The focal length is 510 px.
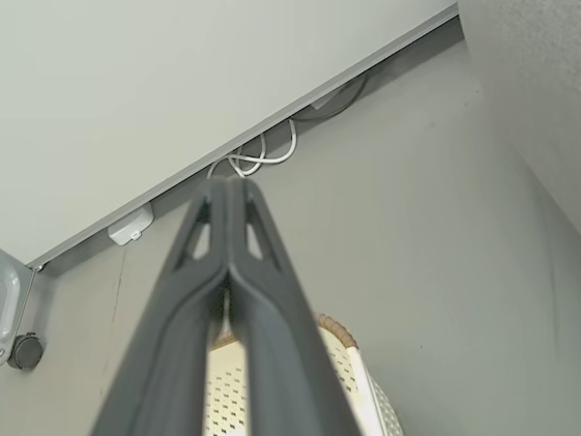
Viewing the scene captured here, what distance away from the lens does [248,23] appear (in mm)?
721

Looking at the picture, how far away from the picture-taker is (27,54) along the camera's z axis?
0.686 meters

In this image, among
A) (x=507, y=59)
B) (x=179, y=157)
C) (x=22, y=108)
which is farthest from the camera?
(x=179, y=157)

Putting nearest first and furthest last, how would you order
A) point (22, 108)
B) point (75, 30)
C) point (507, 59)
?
point (507, 59), point (75, 30), point (22, 108)

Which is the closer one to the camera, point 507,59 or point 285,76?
point 507,59

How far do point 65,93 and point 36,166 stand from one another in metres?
0.161

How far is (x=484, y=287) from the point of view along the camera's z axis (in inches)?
23.22

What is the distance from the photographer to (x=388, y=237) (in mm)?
691

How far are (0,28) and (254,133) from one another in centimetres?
42.5

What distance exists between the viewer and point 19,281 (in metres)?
0.968

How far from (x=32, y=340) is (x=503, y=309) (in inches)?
31.25

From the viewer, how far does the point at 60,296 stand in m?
1.011

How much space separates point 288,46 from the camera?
2.491 feet

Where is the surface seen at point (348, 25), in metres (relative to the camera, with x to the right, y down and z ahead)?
(0.087, -0.294, 0.756)

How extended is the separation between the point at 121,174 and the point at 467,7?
0.641 m

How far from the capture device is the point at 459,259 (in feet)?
2.047

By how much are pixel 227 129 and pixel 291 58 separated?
0.544ft

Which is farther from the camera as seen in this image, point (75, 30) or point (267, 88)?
point (267, 88)

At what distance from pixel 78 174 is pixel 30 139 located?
0.103 meters

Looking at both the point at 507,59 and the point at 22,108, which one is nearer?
the point at 507,59

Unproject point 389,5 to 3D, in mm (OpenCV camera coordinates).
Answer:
(147, -318, 746)

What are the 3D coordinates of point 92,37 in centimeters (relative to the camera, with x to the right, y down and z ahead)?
(-29.0, -26.4, 68.9)

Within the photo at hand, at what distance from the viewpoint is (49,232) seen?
0.940 meters
